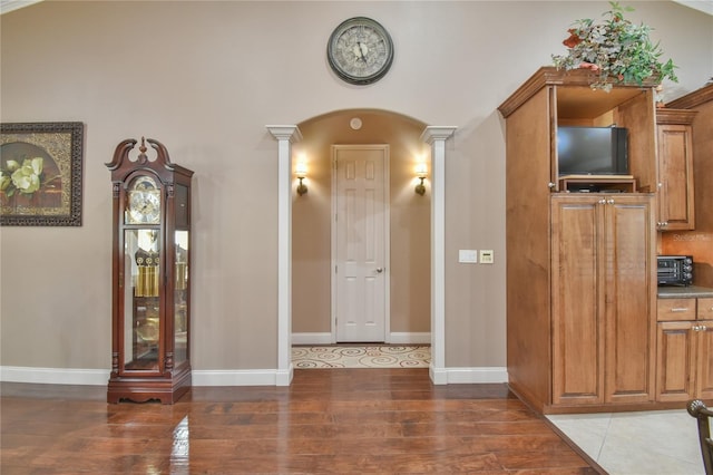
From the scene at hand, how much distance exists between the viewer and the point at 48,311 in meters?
3.36

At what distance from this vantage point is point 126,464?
2.16 m

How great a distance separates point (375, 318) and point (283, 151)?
2.55 m

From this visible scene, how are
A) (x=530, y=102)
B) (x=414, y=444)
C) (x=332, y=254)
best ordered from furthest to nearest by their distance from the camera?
1. (x=332, y=254)
2. (x=530, y=102)
3. (x=414, y=444)

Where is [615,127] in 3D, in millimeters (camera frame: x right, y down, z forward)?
(2091, -886, 2904)

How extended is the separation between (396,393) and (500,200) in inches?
78.8

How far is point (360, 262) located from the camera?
480 cm

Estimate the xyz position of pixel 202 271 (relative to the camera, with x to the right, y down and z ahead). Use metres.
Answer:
(-1.42, 0.31, 3.31)

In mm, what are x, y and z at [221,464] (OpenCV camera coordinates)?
(-808, 1353, 2146)

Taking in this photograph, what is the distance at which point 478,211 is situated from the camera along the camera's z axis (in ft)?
11.1

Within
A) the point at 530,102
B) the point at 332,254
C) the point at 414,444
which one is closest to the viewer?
the point at 414,444

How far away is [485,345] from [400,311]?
1.53 meters

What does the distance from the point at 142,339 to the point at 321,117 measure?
252 centimetres

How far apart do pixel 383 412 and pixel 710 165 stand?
11.4 ft

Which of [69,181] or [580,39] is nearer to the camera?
[580,39]

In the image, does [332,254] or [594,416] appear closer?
[594,416]

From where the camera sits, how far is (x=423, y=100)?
3.39 meters

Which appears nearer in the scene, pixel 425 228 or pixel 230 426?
pixel 230 426

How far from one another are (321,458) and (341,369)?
1.53 m

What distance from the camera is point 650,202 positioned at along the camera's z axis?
8.79ft

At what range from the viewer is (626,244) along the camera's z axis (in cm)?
268

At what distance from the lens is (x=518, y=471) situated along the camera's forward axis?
210 centimetres

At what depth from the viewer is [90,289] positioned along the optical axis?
333cm
